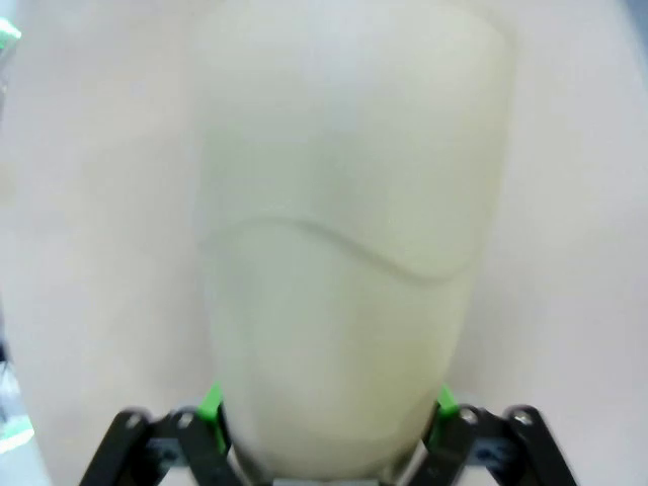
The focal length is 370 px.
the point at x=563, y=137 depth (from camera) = 20.3 cm
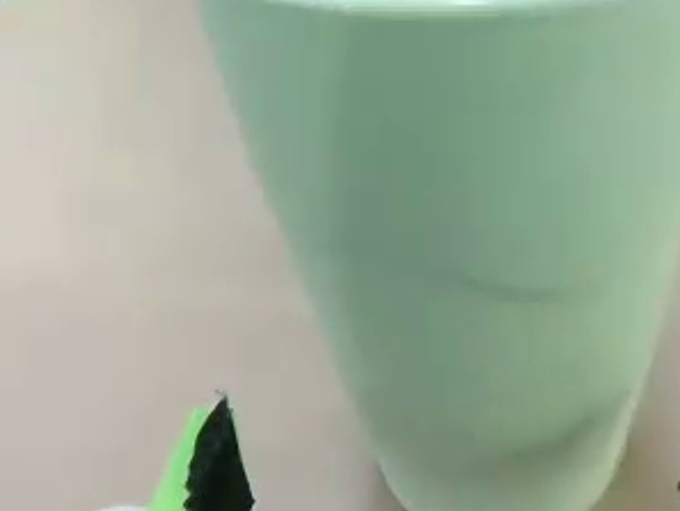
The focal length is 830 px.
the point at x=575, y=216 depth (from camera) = 10.3 cm
